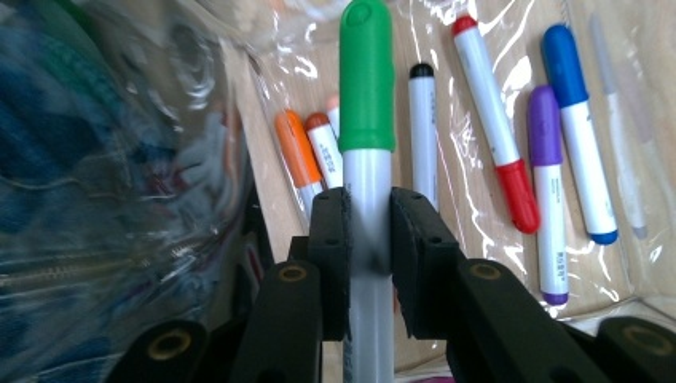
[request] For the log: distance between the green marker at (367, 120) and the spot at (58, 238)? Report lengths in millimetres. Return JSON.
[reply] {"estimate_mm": 184}
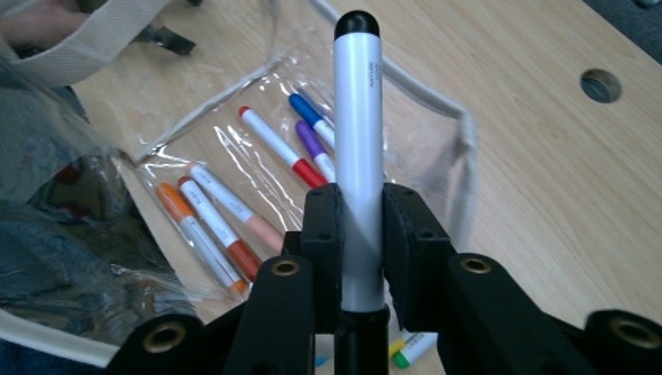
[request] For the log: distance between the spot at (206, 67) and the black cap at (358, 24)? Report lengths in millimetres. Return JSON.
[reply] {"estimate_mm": 339}
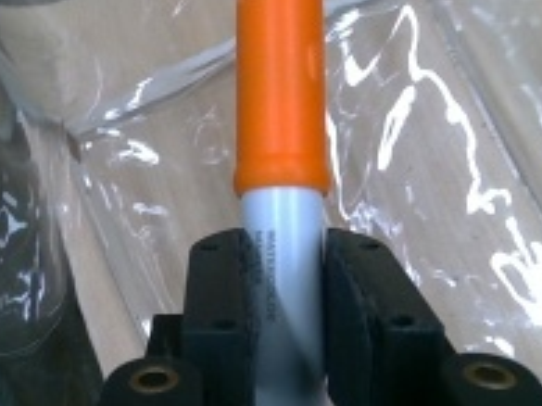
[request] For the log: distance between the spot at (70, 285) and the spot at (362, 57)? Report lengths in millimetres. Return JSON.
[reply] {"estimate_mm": 176}
